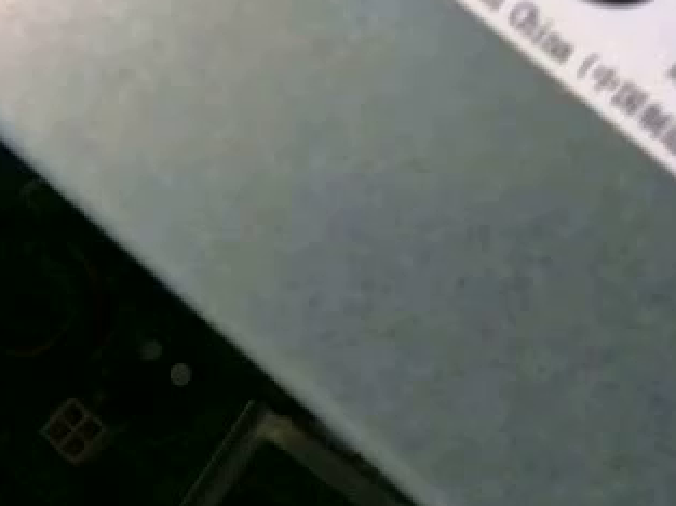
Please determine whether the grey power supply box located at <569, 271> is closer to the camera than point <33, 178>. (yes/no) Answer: yes
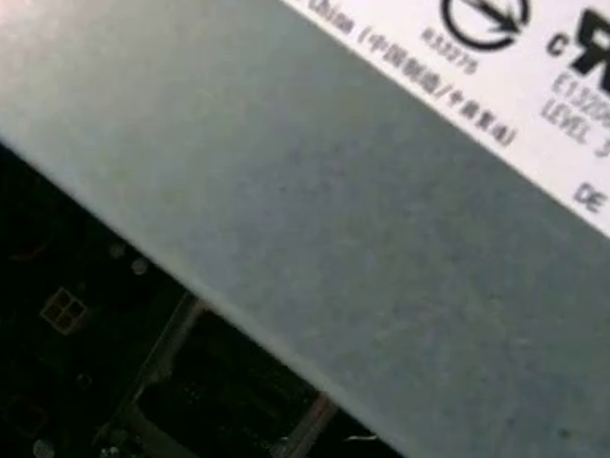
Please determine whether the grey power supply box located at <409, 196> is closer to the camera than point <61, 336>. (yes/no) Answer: yes
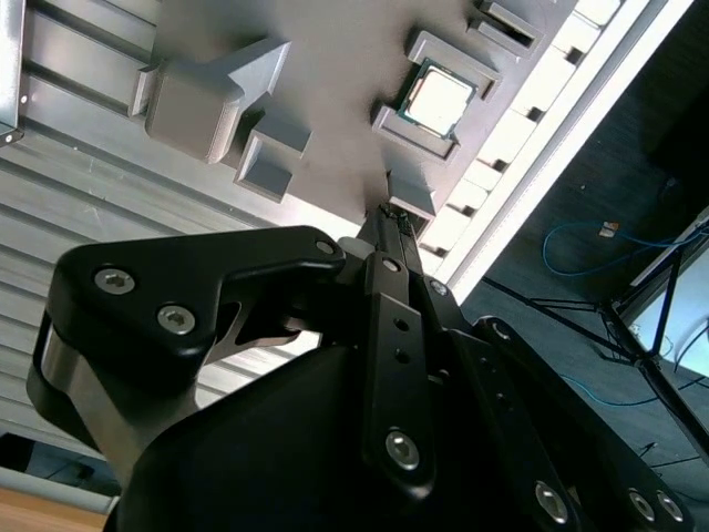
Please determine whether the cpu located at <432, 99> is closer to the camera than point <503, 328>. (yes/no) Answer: no
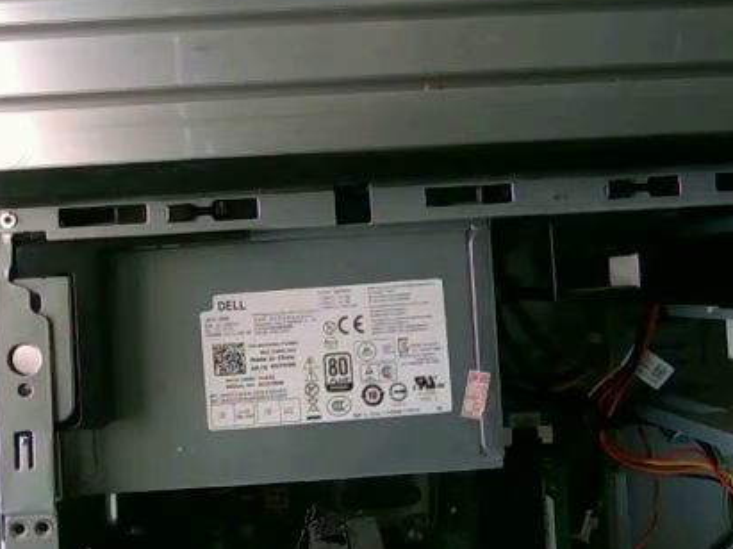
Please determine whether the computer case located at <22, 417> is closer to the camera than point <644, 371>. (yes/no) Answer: yes
